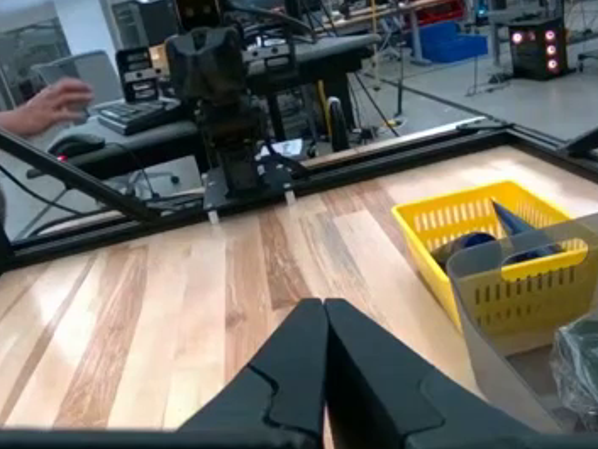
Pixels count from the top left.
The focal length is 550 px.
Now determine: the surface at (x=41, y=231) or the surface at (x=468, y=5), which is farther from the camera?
The surface at (x=468, y=5) is more distant.

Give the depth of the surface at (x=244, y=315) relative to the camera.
Maybe 50.9cm.

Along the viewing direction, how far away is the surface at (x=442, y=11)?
About 528.4cm from the camera.

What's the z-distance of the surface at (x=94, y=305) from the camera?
Looks like 60.1cm.

